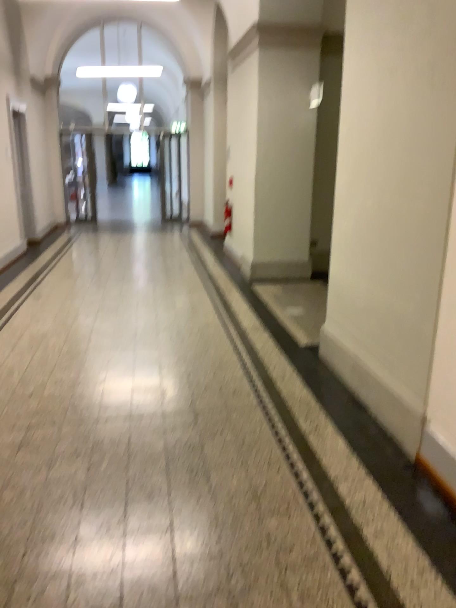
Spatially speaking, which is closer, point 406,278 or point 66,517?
point 66,517

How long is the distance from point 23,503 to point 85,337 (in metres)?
2.26

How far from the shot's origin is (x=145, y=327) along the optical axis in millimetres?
4762

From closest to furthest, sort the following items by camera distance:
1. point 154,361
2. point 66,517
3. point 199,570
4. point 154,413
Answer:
point 199,570, point 66,517, point 154,413, point 154,361

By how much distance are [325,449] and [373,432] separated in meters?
0.37

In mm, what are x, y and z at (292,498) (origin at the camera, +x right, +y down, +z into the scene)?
(308, 953, 2400)

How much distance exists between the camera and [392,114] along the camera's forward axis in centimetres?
285

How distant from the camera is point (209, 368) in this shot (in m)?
3.89

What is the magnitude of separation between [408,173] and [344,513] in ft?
5.70

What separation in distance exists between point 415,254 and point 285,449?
127 cm

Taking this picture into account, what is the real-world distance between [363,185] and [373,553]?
214cm

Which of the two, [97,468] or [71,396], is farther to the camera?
[71,396]

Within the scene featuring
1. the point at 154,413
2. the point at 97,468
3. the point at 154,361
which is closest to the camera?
the point at 97,468

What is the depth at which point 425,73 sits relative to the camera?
2518mm

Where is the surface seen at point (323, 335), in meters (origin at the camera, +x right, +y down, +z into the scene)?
(0.77, 0.30, 4.09)

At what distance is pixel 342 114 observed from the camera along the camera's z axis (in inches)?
138

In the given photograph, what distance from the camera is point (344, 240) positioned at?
3607mm

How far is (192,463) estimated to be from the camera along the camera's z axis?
2.69 meters

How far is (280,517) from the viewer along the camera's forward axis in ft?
7.46

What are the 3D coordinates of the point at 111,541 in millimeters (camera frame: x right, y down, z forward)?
(-484, 1025, 2129)

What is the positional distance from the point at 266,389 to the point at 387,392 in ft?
2.92

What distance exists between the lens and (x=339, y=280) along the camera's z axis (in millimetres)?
3729

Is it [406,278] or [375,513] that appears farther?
[406,278]
